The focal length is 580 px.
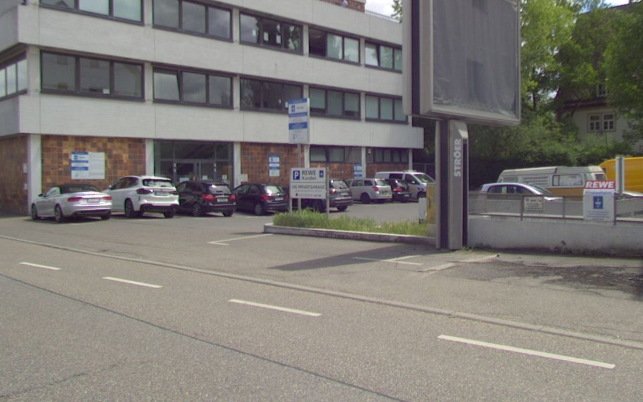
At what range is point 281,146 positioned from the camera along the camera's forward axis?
34.2m

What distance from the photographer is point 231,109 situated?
1250 inches

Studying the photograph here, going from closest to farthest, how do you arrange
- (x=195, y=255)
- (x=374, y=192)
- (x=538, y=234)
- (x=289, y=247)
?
(x=538, y=234), (x=195, y=255), (x=289, y=247), (x=374, y=192)

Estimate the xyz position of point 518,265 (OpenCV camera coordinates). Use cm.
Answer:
(308, 98, 903)

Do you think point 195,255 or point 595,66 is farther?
point 595,66

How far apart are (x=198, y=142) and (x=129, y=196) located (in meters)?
8.66

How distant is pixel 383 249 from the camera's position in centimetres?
1171

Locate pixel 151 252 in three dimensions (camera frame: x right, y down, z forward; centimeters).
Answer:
(-355, 103, 1214)

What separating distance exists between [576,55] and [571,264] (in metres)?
50.5

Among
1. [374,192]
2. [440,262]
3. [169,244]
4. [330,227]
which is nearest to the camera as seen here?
[440,262]

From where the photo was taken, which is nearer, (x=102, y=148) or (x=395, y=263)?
(x=395, y=263)

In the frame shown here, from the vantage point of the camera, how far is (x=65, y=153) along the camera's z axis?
2570cm

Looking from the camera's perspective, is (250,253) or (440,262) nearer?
(440,262)

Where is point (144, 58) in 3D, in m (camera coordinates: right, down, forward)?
(-8.47, -6.62, 27.44)

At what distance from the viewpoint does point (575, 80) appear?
165 feet

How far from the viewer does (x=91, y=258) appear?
1169 centimetres

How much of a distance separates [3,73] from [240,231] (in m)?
19.3

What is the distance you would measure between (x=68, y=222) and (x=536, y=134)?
36070 millimetres

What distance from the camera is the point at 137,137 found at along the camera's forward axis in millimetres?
27320

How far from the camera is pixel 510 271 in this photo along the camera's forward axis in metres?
8.70

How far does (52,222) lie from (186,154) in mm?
15062

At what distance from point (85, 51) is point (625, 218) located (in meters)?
23.2

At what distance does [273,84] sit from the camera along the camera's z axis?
34.3 m
